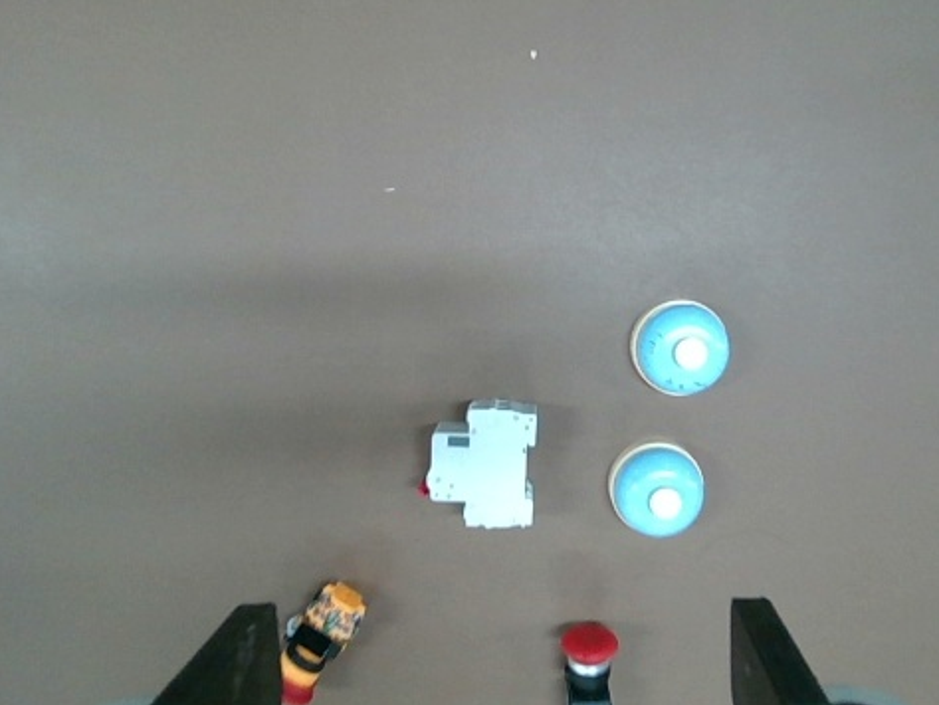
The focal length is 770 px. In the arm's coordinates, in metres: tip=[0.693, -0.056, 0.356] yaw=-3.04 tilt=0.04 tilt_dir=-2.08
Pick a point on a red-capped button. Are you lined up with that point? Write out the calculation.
Red-capped button: at (587, 644)
Going straight down, the gripper lands at: (522, 380)
Error right in the picture ≈ 0.042 m
Error up in the picture ≈ -0.177 m
Picture right, in the arm's axes = (cos(yaw), sin(yaw)) = (cos(-3.04), sin(-3.04)) = (-0.995, -0.101)
Picture up, in the arm's axes = (-sin(yaw), cos(yaw)) = (0.101, -0.995)
Move = error right × picture right + error up × picture up = 0.042 × (-0.995, -0.101) + (-0.177) × (0.101, -0.995) = (-0.060, 0.172) m
New position = tip + move = (0.693, -0.056) + (-0.060, 0.172) = (0.633, 0.116) m
Distance to move = √((-0.060)² + 0.172²) = 0.182 m
Lined up (within 0.02 m)? 0.182 ≥ 0.02, so no
